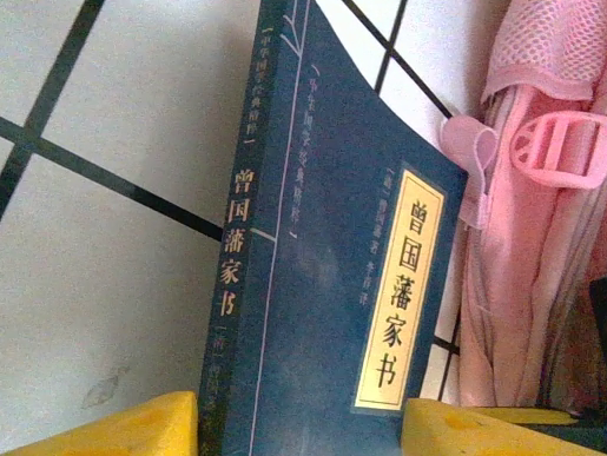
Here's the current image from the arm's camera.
> How long would a straight line from the spot at (119, 450) to the spot at (477, 131) be (m)? Tell me briefly.
Close to 0.189 metres.
> What's the range from the camera to the spot at (149, 334) (m)? Tell me briefly.
Estimated at 0.122 metres.
> What is the distance between the camera and the spot at (119, 450) (m)? Tell me briefly.
Approximately 0.067 metres.
> the depth at the spot at (157, 232) (m)? Answer in a sentence.
It's about 0.124 metres away.
> Estimate, in the real 3D scene, the distance from the spot at (355, 151) to the spot at (470, 454). Give it in m. Answer in a sentence.
My estimate is 0.084 metres.
> How much further away from here is the spot at (477, 131) than the spot at (470, 454) (m)? Tell me briefly.
Something like 0.139 metres.
> From this vantage point, how far off is the spot at (500, 154) (m)? Tell me briefly.
Around 0.223 metres.
> So how far away from us is the spot at (355, 151) in this picture (m)? Tell me briefly.
0.130 metres from the camera.
